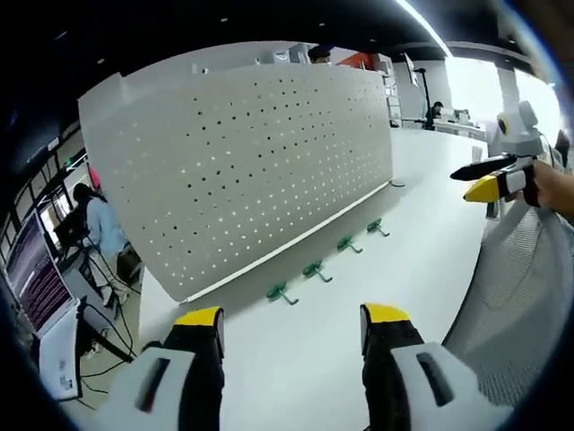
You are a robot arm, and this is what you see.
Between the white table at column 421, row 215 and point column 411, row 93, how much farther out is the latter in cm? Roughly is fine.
300

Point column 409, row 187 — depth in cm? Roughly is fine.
52

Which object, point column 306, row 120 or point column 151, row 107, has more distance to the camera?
point column 306, row 120

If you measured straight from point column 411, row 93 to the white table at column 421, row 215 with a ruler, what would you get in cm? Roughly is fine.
530

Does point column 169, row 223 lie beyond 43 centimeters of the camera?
No

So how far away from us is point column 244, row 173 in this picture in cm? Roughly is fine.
31

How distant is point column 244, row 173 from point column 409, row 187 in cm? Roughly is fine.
51

